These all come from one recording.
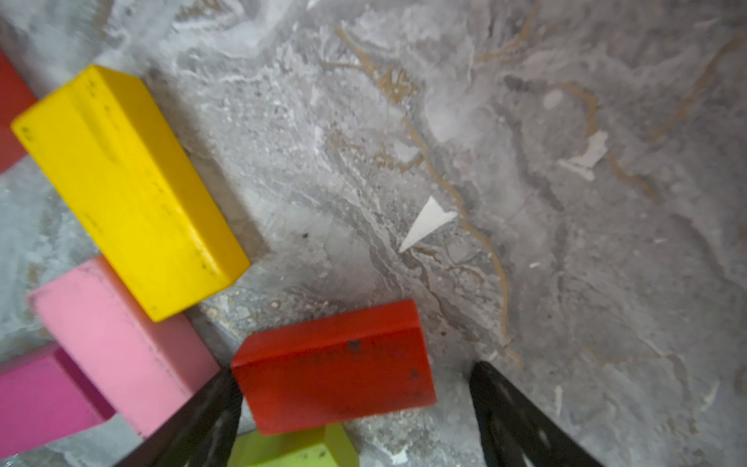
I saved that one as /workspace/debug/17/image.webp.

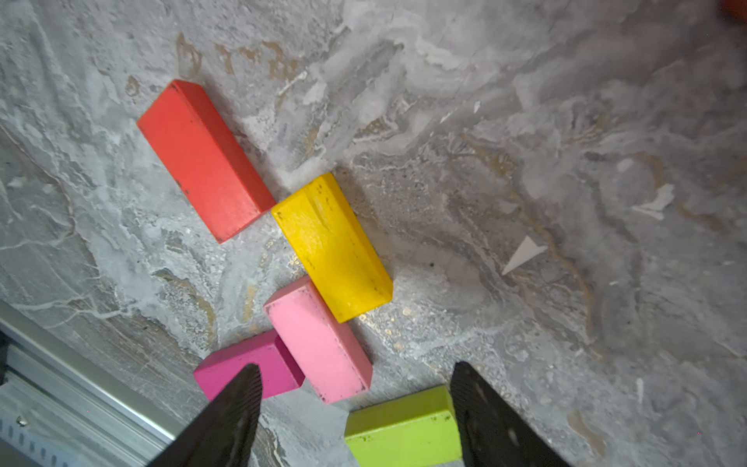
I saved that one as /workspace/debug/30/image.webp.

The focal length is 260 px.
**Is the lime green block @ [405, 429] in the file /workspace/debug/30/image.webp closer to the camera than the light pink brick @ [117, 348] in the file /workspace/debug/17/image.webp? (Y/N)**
N

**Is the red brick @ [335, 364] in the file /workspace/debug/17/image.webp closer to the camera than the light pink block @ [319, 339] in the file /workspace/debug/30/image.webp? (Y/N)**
Y

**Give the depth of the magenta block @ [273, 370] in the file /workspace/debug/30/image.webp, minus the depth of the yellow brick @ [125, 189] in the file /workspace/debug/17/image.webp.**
6.8 centimetres

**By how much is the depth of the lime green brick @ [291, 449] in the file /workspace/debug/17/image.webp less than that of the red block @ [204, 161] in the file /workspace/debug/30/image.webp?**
2.2 centimetres

